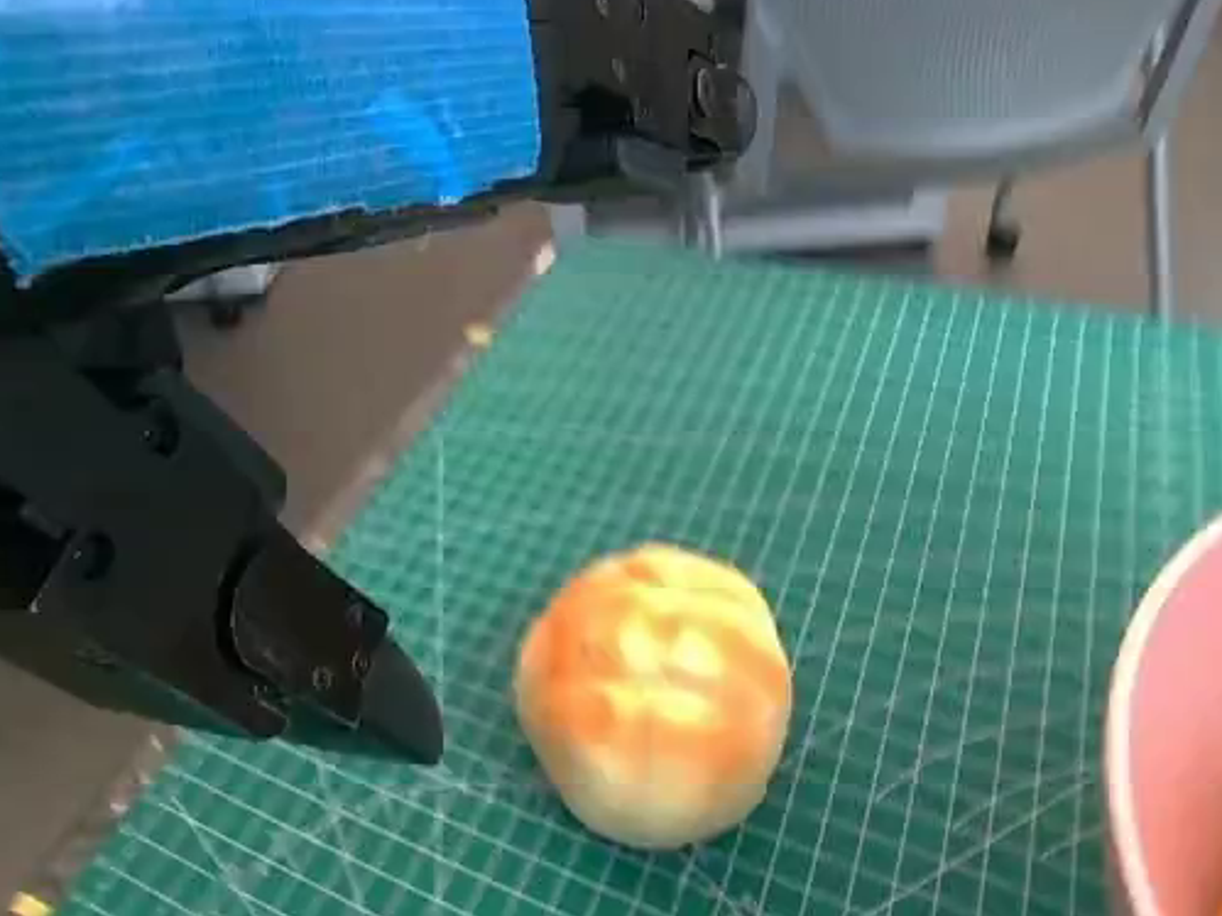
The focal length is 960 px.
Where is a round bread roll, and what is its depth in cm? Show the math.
Position in the image: (652, 677)
Endpoints: (595, 562), (722, 830)
Apparent size = sqrt((722 - 595)**2 + (830 - 562)**2) = 297 px
Physical size ~ 7.5 cm
Distance from the camera = focal length * physical size / apparent size = 960 * 7.5 / 297 = 24.2 cm
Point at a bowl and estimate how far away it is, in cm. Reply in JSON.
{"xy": [1218, 672], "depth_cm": 20.2}
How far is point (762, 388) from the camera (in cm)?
37.6
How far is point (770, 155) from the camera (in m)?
1.02
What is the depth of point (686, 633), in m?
0.24
